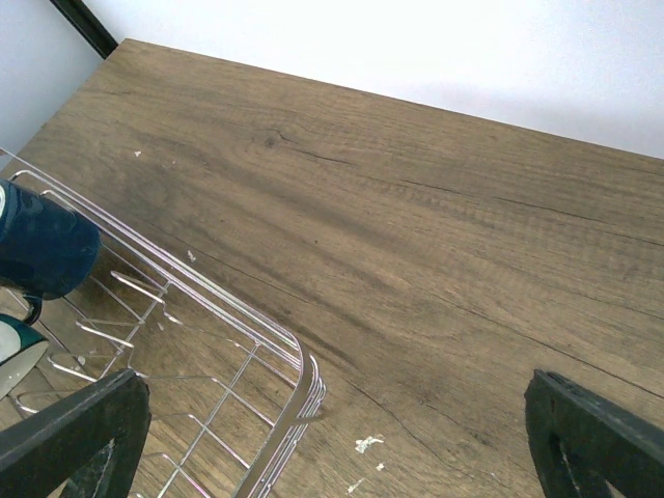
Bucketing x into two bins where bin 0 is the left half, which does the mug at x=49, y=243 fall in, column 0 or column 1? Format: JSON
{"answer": "column 0"}
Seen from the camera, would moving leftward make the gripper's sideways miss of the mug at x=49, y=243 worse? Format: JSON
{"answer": "no"}
